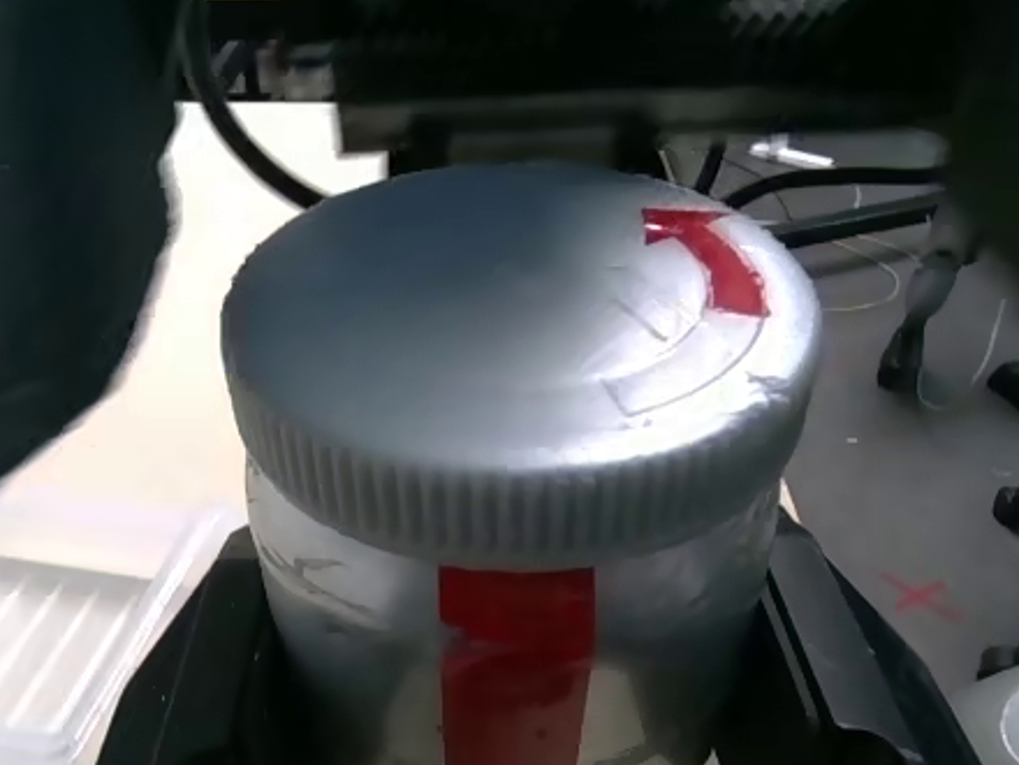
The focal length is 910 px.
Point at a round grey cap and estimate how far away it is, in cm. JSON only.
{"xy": [522, 367], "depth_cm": 8.0}
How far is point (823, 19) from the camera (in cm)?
9.9
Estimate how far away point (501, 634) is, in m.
0.083
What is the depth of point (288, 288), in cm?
9.0
